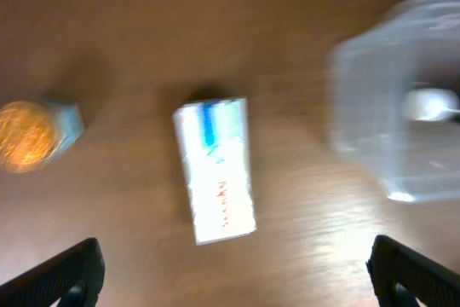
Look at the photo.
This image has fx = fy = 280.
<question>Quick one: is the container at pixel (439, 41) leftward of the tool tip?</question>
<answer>no</answer>
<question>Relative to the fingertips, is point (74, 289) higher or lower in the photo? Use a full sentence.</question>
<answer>Point (74, 289) is lower in the photo.</answer>
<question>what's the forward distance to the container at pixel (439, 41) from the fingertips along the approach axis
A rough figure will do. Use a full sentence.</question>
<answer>Depth-wise, along the approach, the container at pixel (439, 41) lies in front of the fingers by 0.23 m.</answer>
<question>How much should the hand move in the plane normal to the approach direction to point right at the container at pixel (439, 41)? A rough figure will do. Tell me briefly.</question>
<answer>Shift 0.20 m right and 0.05 m up.</answer>
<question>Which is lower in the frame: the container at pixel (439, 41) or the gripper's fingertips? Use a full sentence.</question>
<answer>In the frame, the gripper's fingertips appear lower than the container at pixel (439, 41).</answer>
